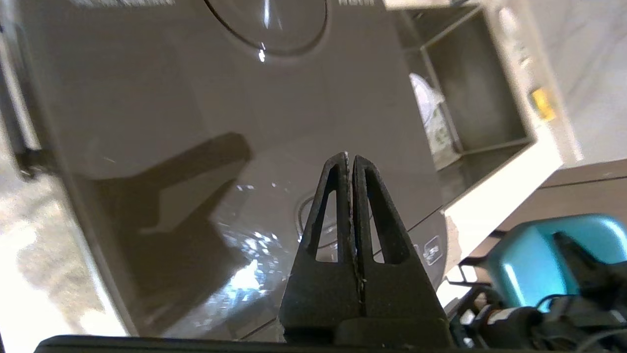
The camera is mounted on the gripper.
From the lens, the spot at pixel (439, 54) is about 100 centimeters away.
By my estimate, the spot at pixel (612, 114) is 81 centimeters from the camera.
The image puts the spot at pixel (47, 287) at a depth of 29 centimeters.
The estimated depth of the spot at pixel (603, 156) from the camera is 84 centimeters.
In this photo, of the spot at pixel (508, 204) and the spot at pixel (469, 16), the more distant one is the spot at pixel (469, 16).
